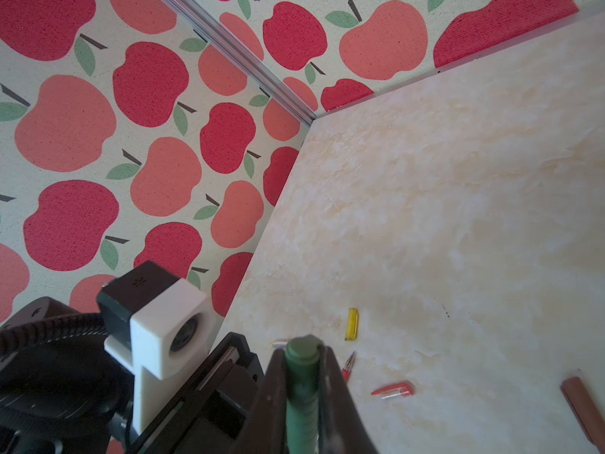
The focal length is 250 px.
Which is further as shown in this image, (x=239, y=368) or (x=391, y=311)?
(x=391, y=311)

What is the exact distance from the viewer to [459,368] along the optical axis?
25.9cm

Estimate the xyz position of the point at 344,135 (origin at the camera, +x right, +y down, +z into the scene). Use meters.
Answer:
(0.099, -0.201, 0.591)

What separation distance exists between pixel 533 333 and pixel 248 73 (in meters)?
0.771

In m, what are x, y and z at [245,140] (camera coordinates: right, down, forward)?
(-0.166, -0.236, 0.725)

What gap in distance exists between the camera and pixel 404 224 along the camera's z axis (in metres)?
0.374

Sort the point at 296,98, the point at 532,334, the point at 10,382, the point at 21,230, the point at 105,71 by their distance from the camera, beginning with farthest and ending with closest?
the point at 296,98 → the point at 105,71 → the point at 21,230 → the point at 532,334 → the point at 10,382

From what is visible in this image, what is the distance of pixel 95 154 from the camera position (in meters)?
0.543

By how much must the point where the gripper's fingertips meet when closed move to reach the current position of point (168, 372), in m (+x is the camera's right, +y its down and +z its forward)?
(-0.054, 0.007, 0.007)

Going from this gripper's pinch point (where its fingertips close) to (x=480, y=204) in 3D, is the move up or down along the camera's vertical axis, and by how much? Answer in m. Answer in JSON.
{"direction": "up", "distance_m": 0.073}

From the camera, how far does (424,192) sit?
0.371 meters

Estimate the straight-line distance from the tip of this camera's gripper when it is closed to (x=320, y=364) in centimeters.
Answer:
1.4

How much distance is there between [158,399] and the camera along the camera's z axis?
13.3cm

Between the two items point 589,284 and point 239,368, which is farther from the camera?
point 589,284

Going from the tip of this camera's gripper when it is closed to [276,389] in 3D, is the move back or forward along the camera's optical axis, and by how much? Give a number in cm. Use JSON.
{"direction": "back", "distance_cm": 2.1}

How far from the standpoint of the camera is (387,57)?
50.6 centimetres

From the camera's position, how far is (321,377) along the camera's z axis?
0.273ft

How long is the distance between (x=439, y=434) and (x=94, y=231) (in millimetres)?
693

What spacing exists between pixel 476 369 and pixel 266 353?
0.354 meters

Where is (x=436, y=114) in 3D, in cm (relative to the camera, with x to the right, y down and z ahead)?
(21.8, -17.2, 41.0)

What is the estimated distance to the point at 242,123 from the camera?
715mm

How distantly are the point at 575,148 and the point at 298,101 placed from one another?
2.095ft

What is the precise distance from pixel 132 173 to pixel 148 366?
2.008 ft

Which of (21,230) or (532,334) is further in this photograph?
(21,230)

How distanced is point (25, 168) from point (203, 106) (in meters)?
0.378

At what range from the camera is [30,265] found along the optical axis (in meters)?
0.510

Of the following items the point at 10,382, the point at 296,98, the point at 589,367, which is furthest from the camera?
the point at 296,98
